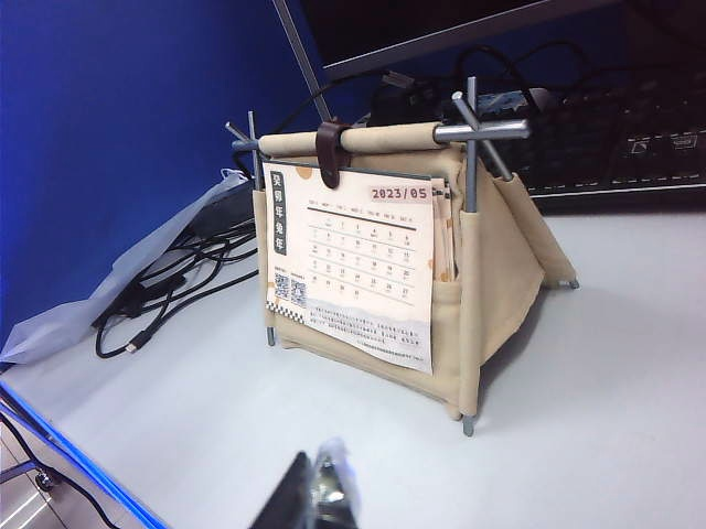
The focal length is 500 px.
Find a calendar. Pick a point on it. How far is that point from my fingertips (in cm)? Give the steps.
Where the fingertips would meet: pixel (312, 458), depth ≈ 9.6 cm
Calendar: pixel (351, 245), depth ≈ 30.9 cm
Forward = object depth − fingertip depth = 30.9 − 9.6 = 21.3 cm
Right of the fingertips ≈ 0.4 cm
Down from the fingertips ≈ -4.8 cm
Straight-line distance = √(forward² + right² + down²) = √(21.3² + 0.4² + (-4.8)²) = 21.8 cm
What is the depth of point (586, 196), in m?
0.384
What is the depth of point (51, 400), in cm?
46.4
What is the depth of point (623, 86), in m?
0.444
